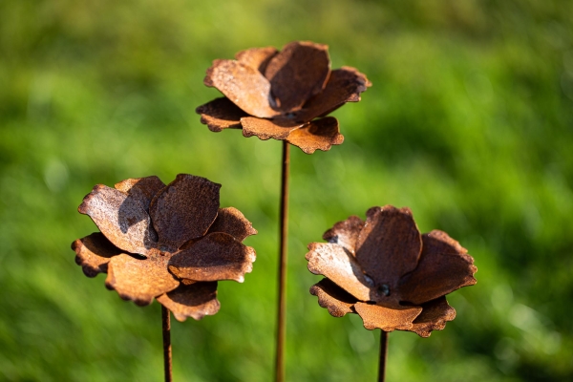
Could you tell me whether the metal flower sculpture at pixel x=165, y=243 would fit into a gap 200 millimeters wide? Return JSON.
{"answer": true}
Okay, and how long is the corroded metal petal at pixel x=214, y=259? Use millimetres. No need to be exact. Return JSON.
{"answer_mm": 45}
